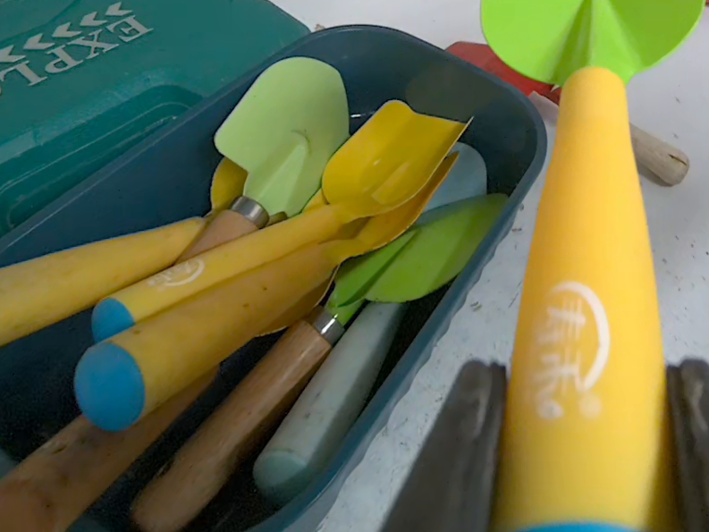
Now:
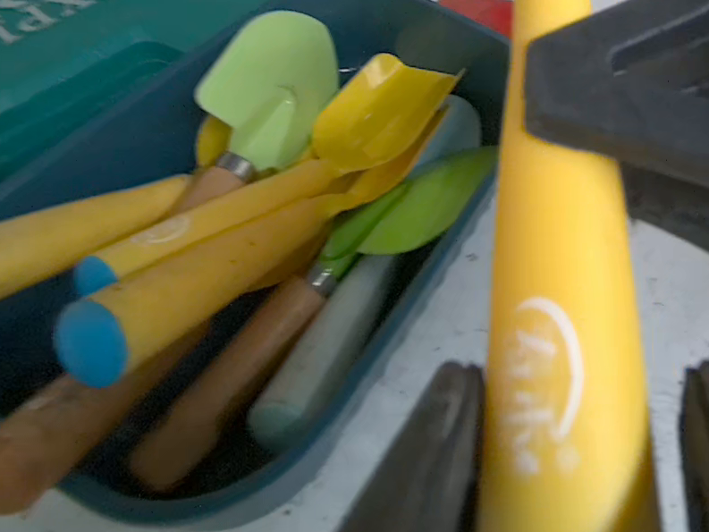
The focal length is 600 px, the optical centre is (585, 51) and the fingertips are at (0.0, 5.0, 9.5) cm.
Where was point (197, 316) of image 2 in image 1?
[209, 361]
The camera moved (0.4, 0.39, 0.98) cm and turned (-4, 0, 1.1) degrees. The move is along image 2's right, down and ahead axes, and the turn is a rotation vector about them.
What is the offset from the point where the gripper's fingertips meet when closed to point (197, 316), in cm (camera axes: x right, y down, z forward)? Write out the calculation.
In image 1: (209, 361)
Lens distortion: small
Without the rotation = (209, 361) rotated by (4, 0, -1.1) degrees = (227, 317)
Disparity in x = 227 - 197 = 30 px
Pixels from centre = 227 - 585 = -358 px
Depth = (focal length * move right - pixels from centre * move ahead) / disparity = (600 * 0.4 - (-358) * 0.98) / 30 = (240 - (-350.84)) / 30 = 590.84 / 30 = 19.7 cm
Right of the camera ≈ -12.8 cm
Down from the camera ≈ 8.2 cm
From the fingertips = (right, down, depth) - fingertips = (-12.8, 8.2, 19.7) - (0.0, 5.0, 9.5) = (-12.8, 3.2, 10.2) cm
Between the fingers? no
